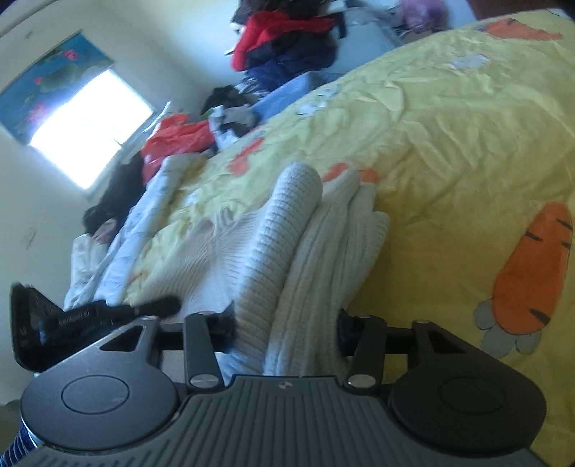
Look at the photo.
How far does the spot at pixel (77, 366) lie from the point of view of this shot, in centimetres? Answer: 4.9 centimetres
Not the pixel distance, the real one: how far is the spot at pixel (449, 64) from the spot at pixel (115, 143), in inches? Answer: 94.9 inches
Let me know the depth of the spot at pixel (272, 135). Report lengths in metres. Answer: 0.491 metres
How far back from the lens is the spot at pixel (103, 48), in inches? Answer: 65.5 inches
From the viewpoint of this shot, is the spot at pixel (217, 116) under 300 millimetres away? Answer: No
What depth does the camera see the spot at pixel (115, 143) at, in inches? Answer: 73.4 inches
